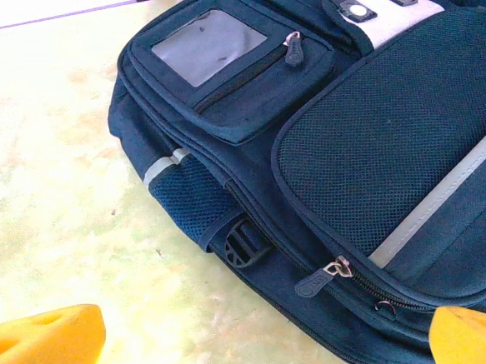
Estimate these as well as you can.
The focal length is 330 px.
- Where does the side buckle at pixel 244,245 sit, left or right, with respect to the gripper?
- Left
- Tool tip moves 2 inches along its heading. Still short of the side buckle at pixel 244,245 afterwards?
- Yes
